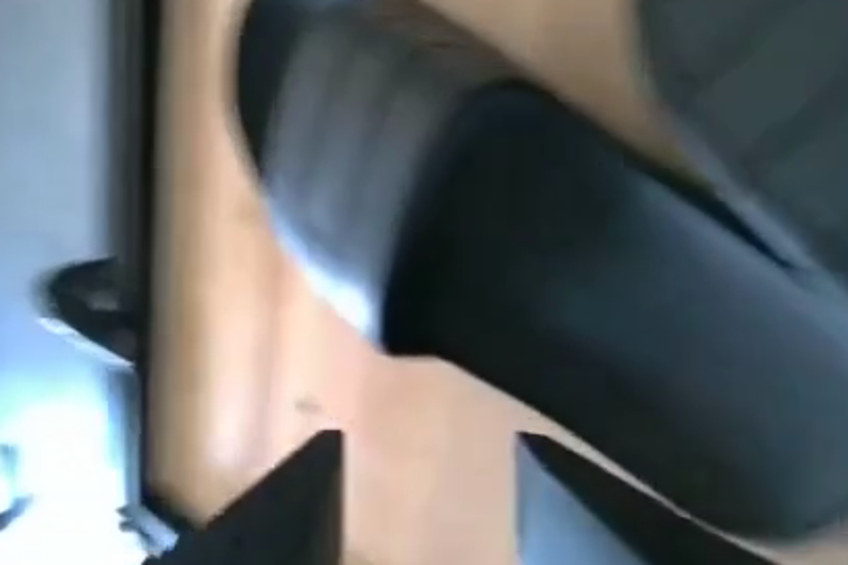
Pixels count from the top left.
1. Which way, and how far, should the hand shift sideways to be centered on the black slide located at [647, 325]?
3.0 inches to the right, more or less.
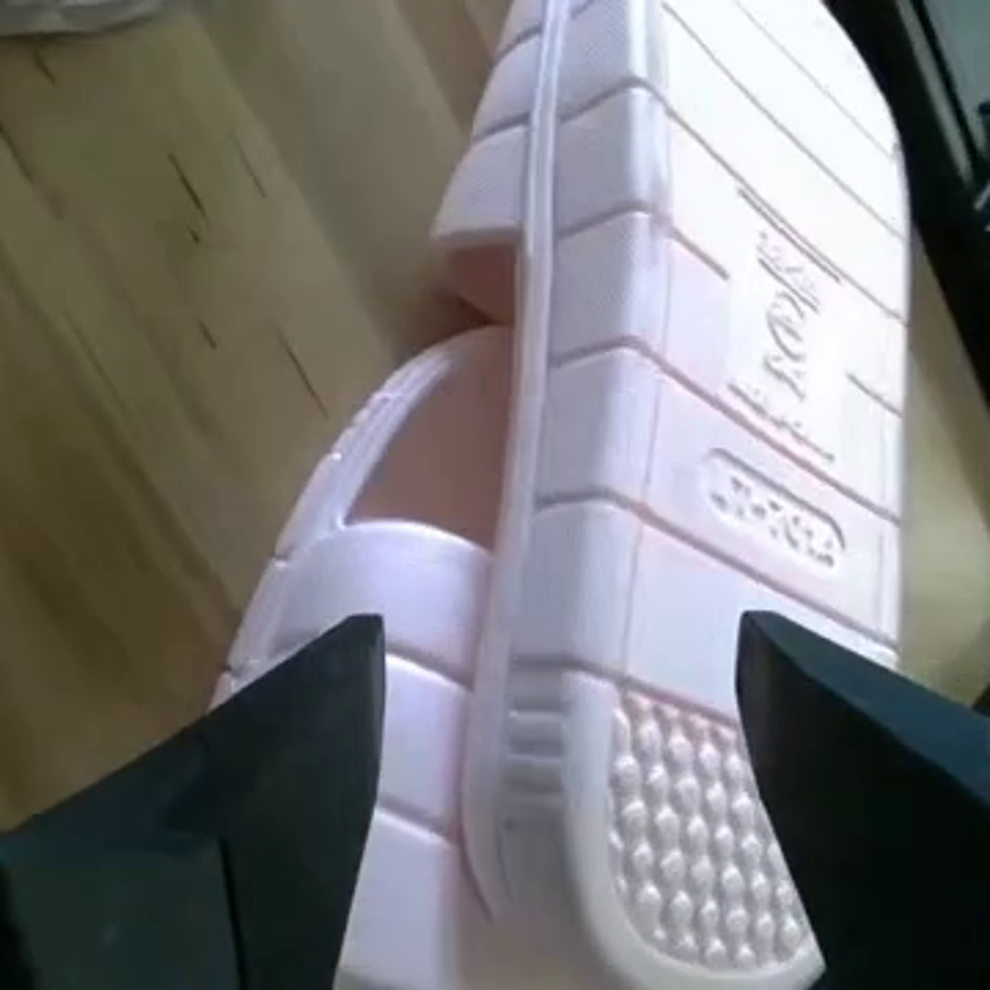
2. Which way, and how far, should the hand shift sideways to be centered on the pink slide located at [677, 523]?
0.7 inches to the right, more or less.
